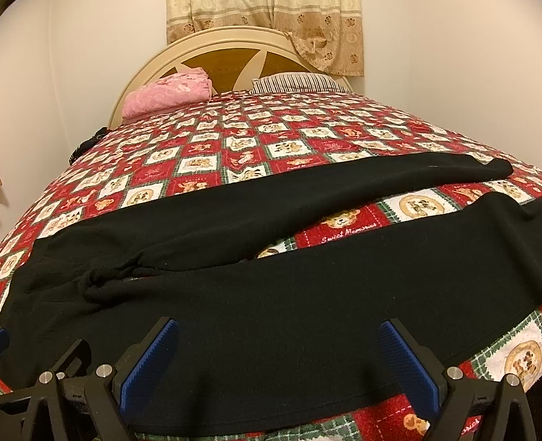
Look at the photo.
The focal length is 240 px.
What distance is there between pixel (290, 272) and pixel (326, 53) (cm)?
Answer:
Approximately 190.6 cm
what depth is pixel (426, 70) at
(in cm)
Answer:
Approximately 134.4 cm
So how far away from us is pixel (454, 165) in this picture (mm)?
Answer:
Approximately 274 mm
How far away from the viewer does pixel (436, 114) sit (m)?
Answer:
Approximately 1.427 m
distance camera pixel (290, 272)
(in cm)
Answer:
Approximately 19.0 cm
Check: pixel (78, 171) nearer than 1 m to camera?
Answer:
Yes
